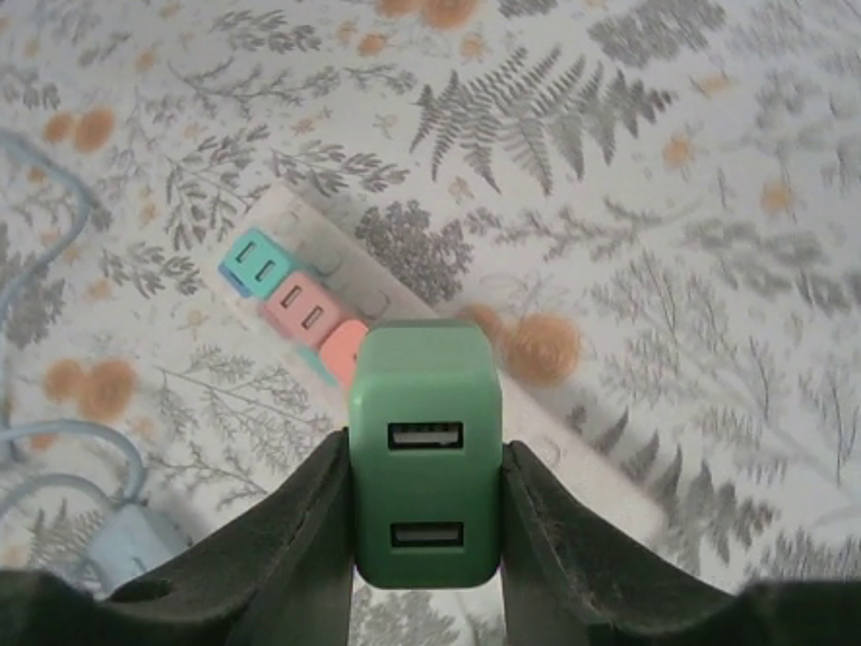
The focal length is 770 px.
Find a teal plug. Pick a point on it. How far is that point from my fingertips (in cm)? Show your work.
Where the fingertips would meet: at (429, 454), depth ≈ 14.9 cm
Teal plug: at (427, 398), depth ≈ 12.2 cm
Forward = object depth - fingertip depth = 12.2 - 14.9 = -2.7 cm
Right of the fingertips ≈ 0.0 cm
Down from the fingertips ≈ -1.2 cm
Distance = √(forward² + right² + down²) = √((-2.7)² + 0.0² + (-1.2)²) = 3.0 cm
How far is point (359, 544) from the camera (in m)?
0.09
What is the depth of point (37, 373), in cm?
53.0
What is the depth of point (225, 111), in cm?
54.3
